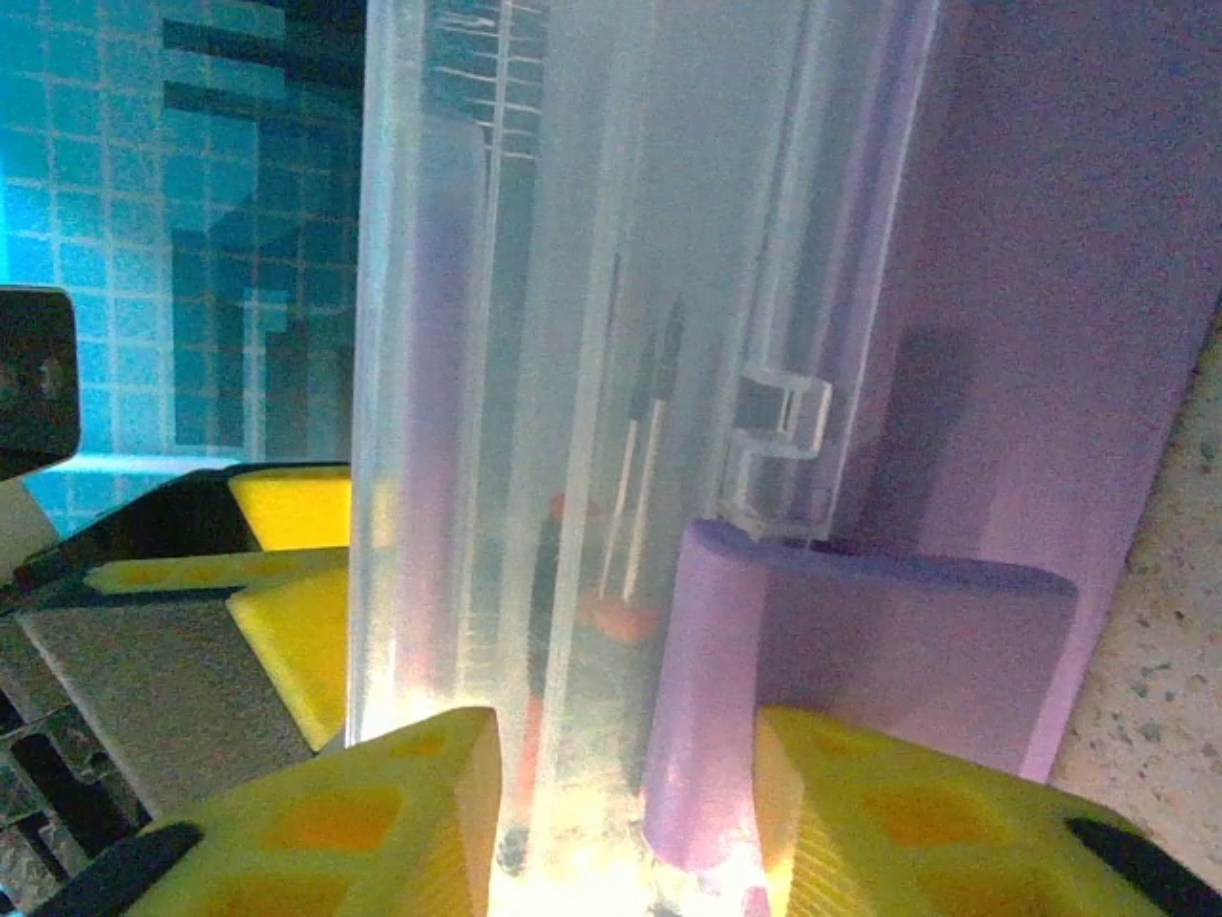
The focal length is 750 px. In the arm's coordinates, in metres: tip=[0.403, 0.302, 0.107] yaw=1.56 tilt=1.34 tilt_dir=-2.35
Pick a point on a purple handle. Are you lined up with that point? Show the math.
Purple handle: pixel (860, 669)
Where the gripper would land if lowered straight down: (698, 741)
Gap right in the picture ≈ 0.011 m
Gap up in the picture ≈ 0.008 m
Picture right, in the arm's axes = (cos(yaw), sin(yaw)) = (cos(1.56), sin(1.56)) = (0.011, 1.000)
Picture up, in the arm's axes = (-sin(yaw), cos(yaw)) = (-1.000, 0.011)
Move = gap right · picture right + gap up · picture up = 0.011 · (0.011, 1.000) + 0.008 · (-1.000, 0.011) = (-0.008, 0.011) m
Target = tip + move = (0.403, 0.302) + (-0.008, 0.011) = (0.395, 0.313) m
Distance to move = √((-0.008)² + 0.011²) = 0.014 m
Lined up (within 0.02 m)? 0.014 < 0.02, so yes
